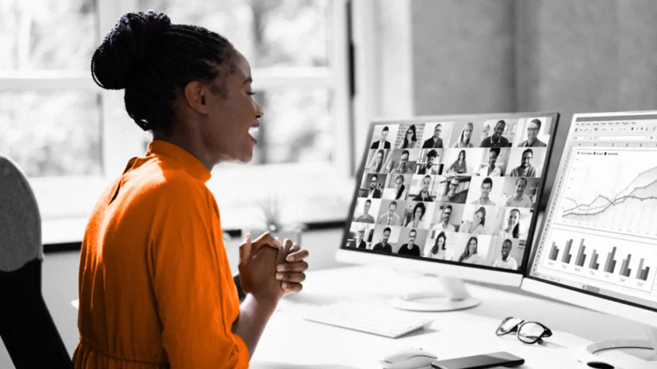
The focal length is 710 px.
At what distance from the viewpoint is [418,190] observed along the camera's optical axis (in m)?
1.63

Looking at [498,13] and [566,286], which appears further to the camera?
[498,13]

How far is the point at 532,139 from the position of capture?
1462 millimetres

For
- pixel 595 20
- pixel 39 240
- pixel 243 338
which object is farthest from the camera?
pixel 595 20

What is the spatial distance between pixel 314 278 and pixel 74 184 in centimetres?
92

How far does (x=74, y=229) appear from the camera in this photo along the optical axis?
2.17 meters

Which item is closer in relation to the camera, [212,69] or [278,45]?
[212,69]

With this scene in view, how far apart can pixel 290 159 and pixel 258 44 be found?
1.46 ft

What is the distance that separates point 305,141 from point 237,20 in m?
0.52

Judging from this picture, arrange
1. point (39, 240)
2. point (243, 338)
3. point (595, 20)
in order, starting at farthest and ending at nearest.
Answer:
1. point (595, 20)
2. point (243, 338)
3. point (39, 240)

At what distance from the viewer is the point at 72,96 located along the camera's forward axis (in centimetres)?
236

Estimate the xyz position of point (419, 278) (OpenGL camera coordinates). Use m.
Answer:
(0.25, -0.26, -1.94)

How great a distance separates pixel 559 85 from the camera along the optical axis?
241 cm

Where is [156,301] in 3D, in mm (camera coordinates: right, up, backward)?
(-256, -174, -1061)

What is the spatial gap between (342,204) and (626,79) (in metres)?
1.03

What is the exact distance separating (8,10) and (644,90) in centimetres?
201

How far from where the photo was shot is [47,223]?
227 cm

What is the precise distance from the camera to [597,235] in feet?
4.05

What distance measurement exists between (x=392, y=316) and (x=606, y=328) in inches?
16.8

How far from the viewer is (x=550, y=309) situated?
161 centimetres

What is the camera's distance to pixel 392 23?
2521mm

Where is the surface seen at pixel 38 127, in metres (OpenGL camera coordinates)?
(-0.95, 0.19, -2.34)

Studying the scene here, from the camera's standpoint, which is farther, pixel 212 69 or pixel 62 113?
pixel 62 113
